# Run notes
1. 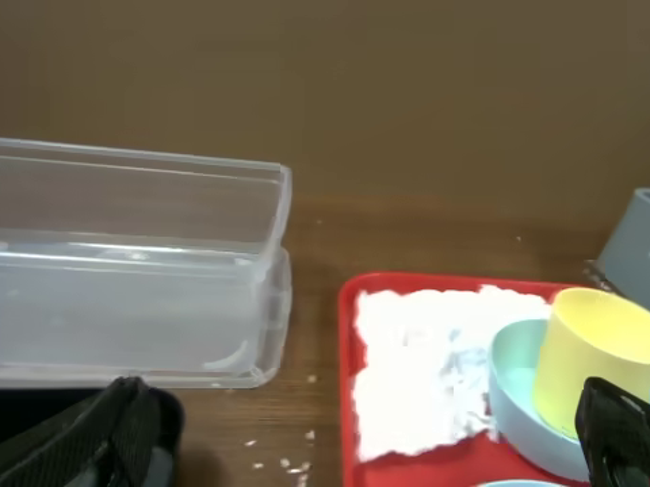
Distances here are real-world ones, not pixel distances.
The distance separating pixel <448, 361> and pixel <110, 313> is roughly 23.7 cm.
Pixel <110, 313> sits 29.7 cm from the camera.
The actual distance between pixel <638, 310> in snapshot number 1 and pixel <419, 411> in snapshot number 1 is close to 16.7 cm.
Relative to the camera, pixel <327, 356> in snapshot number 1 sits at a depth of 35.1 cm.
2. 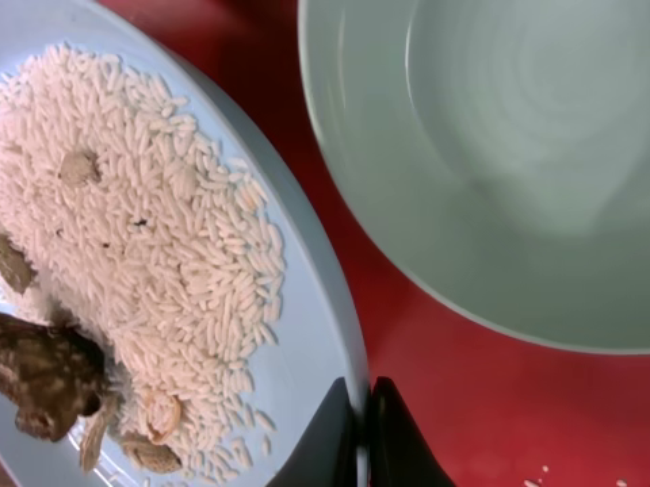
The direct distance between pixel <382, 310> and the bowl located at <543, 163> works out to 6.8 cm.
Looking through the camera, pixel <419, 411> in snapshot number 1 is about 28.8 cm away.
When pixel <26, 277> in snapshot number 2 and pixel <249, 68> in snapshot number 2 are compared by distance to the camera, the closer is pixel <249, 68> in snapshot number 2.
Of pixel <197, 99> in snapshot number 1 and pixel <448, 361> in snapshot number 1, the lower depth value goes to pixel <448, 361> in snapshot number 1.
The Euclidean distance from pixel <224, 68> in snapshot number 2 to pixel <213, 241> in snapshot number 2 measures 5.4 cm.
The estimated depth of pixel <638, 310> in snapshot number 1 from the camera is 28.1 cm.
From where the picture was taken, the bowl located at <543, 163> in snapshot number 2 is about 11.8 cm away.
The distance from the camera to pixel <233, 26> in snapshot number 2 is 12.9 cm.
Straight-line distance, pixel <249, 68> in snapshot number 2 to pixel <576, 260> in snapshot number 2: 10.7 cm.
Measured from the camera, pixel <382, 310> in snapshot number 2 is 14.7 cm away.
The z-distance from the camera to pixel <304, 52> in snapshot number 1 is 52.8 cm.
